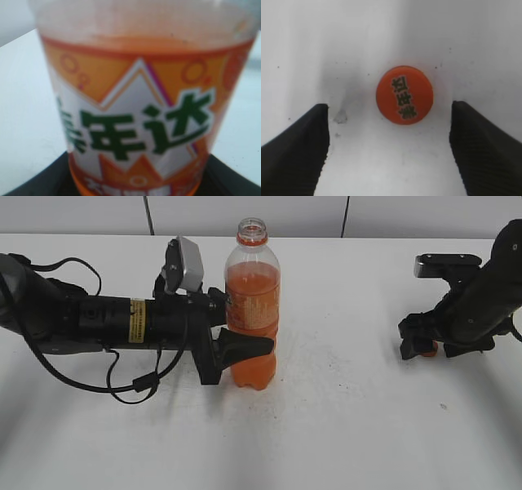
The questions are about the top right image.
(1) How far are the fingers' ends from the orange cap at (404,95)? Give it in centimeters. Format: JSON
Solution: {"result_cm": 2.0}
